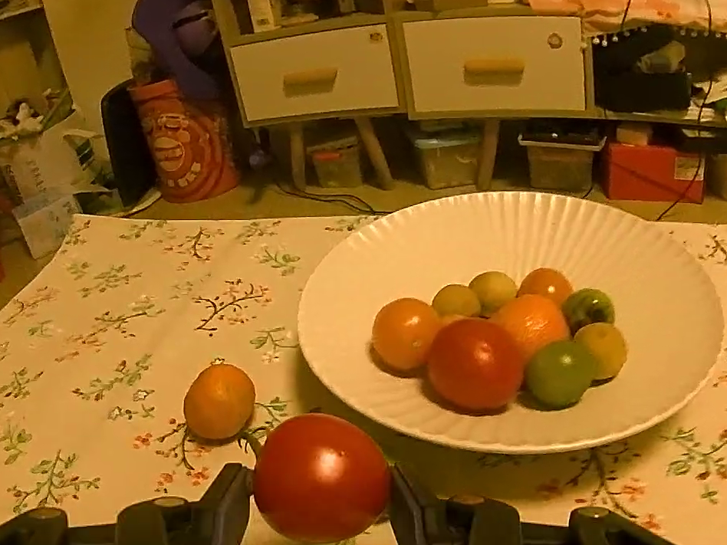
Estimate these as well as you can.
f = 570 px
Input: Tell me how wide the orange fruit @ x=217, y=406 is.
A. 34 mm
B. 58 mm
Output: A
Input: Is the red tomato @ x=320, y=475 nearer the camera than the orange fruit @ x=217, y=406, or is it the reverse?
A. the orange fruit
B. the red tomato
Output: B
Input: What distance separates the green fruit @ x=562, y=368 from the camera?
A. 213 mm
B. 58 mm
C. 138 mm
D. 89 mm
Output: A
